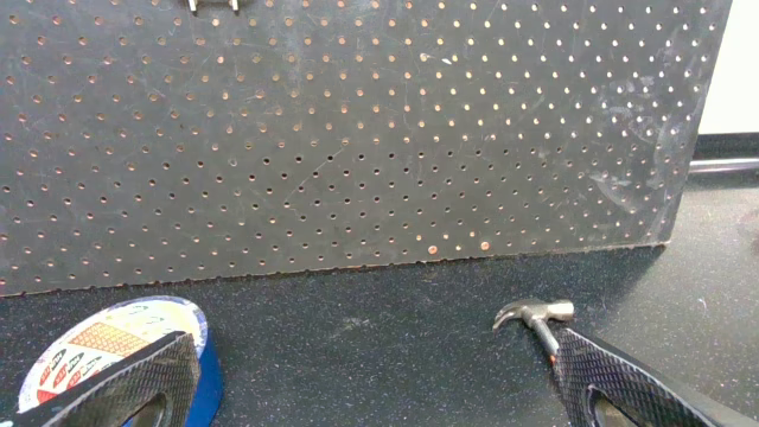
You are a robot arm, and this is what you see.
If the hammer at pixel (534,313) and the tape roll at pixel (120,332) were packed into a tray keeping their left-to-right order from the photo, which end would the tape roll at pixel (120,332) go in, left or right?
1. left 2. right
=> 1
If you were moving the hammer at pixel (534,313) instead, would you move it left or right, as the camera sees it, to put it dead centre?
1. left 2. right
=> 1
